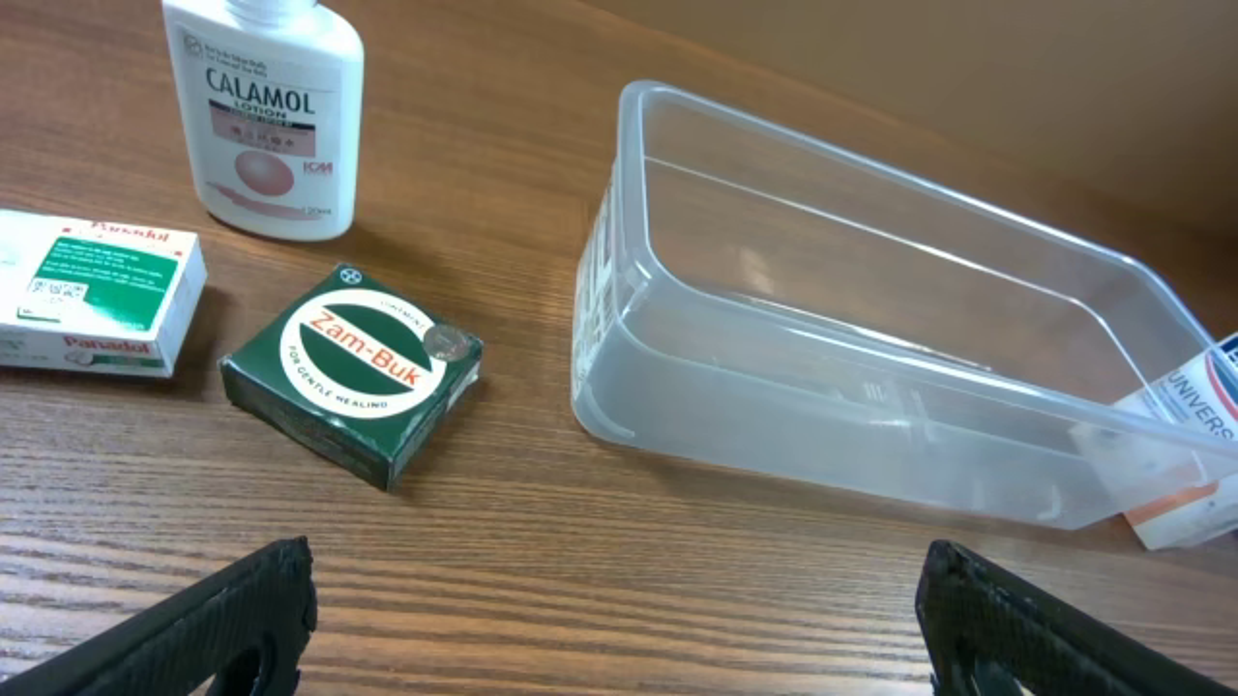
At what distance from the camera does the dark green Zam-Buk box at (353, 374) appear, in centimeters?
Answer:
It's about 21.6 cm away.
Quick one: depth of the small Calamol bottle, in centimeters?
Answer:
It's about 22.1 cm away.
open gripper how much for the dark green Zam-Buk box at (353, 374), in centimeters?
Answer:
About 6.5 cm.
Give me the depth of the white-green box at (97, 290). (Unit: centimeters)
Answer:
Looks like 19.8 cm.
